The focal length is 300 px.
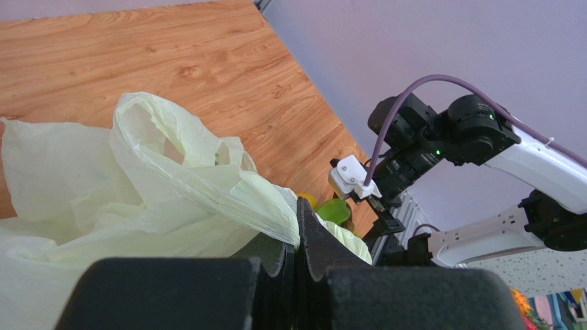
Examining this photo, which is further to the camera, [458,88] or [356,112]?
[356,112]

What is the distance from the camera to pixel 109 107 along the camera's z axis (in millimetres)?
467

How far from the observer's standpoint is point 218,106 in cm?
61.2

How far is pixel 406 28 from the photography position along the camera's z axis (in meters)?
0.744

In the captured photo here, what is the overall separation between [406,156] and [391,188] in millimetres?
52

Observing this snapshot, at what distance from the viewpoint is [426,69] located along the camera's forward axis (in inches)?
30.03

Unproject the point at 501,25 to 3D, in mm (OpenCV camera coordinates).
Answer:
(448, -312, 647)

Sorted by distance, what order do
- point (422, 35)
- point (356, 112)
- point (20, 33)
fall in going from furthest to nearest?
point (356, 112) → point (422, 35) → point (20, 33)

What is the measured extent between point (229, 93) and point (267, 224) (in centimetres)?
58.9

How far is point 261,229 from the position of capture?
9.8cm

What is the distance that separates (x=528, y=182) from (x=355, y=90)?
551mm

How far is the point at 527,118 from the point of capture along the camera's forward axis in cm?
69.7

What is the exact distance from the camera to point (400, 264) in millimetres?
696

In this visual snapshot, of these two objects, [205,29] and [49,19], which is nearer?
[49,19]

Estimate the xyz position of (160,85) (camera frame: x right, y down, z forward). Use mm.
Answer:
(-252, -150, 542)

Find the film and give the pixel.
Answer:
(172, 185)

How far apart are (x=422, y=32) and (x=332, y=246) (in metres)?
0.792

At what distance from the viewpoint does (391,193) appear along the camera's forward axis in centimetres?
44.9
